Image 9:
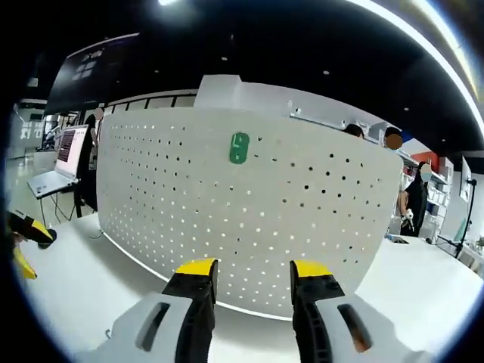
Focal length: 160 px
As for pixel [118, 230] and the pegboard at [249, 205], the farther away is pixel [118, 230].
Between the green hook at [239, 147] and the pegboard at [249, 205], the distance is 8.3 cm.
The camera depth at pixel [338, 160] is 19.8 cm.
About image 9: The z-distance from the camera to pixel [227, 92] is 252.5 cm.
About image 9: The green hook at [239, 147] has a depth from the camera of 22.1 cm.
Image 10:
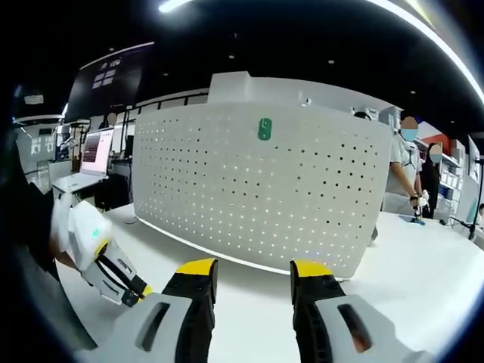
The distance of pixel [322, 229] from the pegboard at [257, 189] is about 16.1 cm.
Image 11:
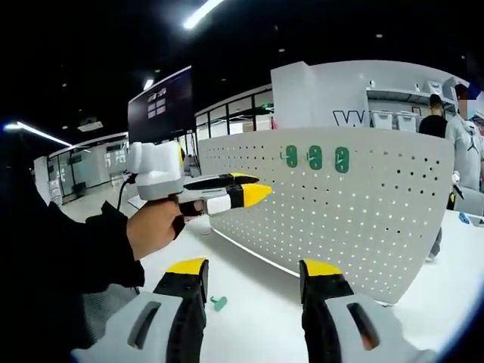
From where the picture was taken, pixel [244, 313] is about 27.5 cm away.
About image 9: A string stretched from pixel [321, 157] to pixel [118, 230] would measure 49.4 cm.
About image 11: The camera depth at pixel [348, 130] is 21.9 cm.
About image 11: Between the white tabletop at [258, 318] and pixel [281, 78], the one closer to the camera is the white tabletop at [258, 318].
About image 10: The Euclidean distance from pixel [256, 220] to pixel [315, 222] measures 12.6 cm.
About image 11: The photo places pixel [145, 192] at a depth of 16.6 cm.
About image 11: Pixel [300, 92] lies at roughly 241.7 cm from the camera.
